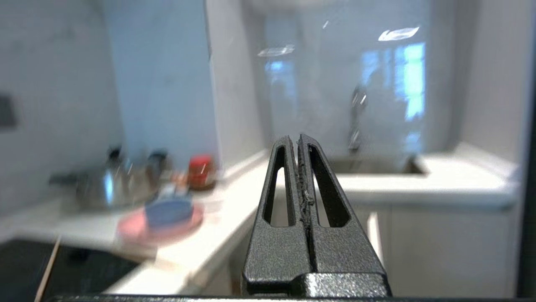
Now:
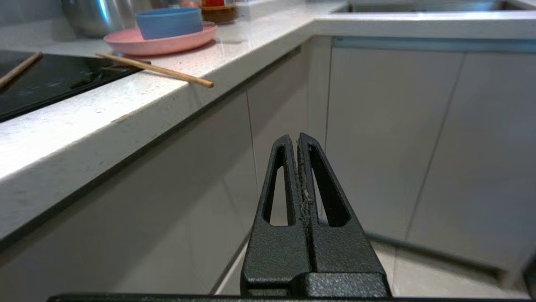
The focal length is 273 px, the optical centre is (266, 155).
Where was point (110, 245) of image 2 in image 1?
out of view
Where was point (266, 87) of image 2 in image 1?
[242, 249]
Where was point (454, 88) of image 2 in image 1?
[390, 232]
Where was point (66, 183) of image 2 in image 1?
out of view
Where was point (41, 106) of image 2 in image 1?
out of view
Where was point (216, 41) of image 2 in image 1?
[202, 217]
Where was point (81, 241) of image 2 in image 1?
out of view
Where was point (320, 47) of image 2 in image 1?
[283, 203]
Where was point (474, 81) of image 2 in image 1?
[402, 226]
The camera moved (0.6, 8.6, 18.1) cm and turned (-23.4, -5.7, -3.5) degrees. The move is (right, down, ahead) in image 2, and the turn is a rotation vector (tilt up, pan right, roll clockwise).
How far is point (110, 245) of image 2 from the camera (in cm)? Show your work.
In image 1: out of view, so can't triangulate
Depth by eye ≈ 31.6 cm
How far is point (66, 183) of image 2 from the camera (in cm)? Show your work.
In image 1: out of view, so can't triangulate
Depth by eye ≈ 23.4 cm
